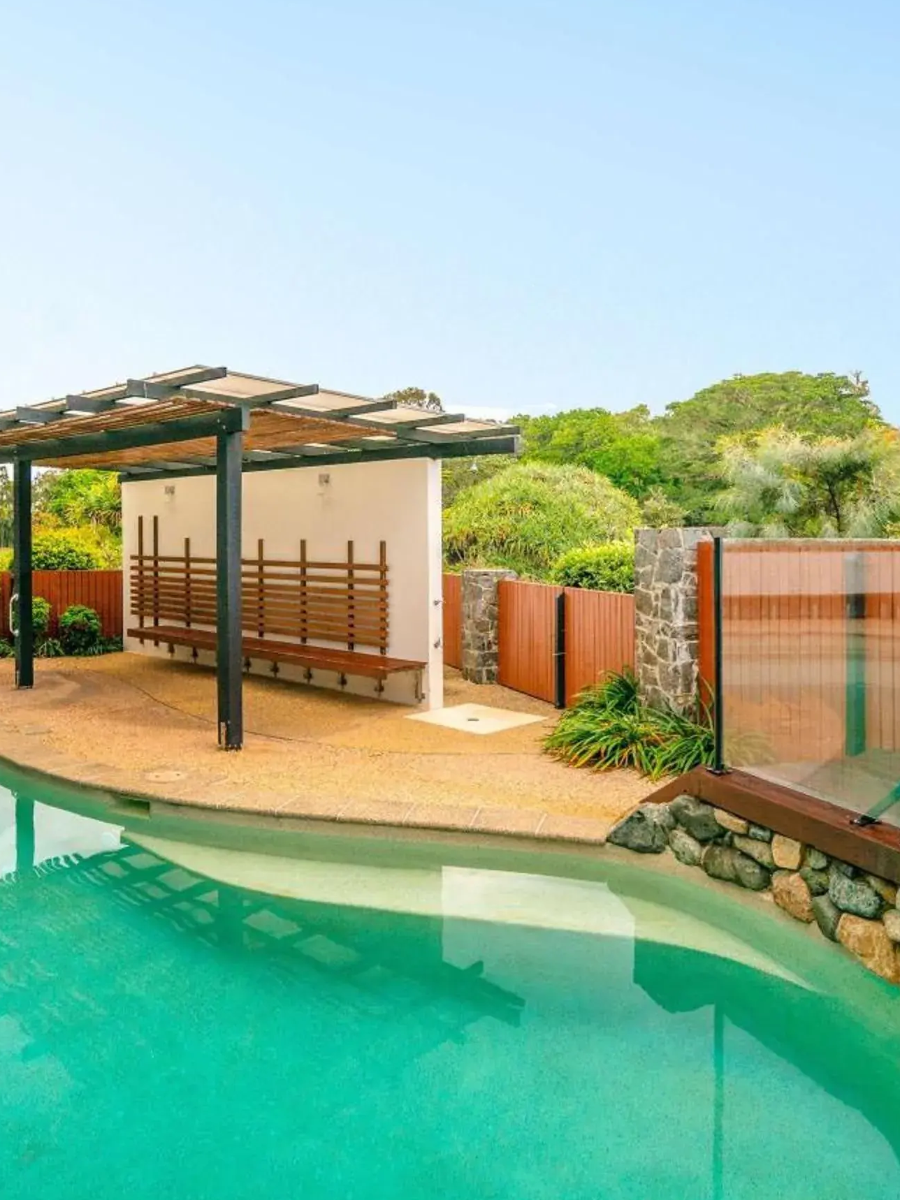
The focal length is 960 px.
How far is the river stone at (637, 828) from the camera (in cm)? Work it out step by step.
Endpoints: (605, 840), (668, 840)
Actual size ≈ 37.6 cm
Apparent size = 668 - 605 = 63 px
Depth = focal length × actual size / apparent size = 960 × 37.6 / 63 = 573.0 cm
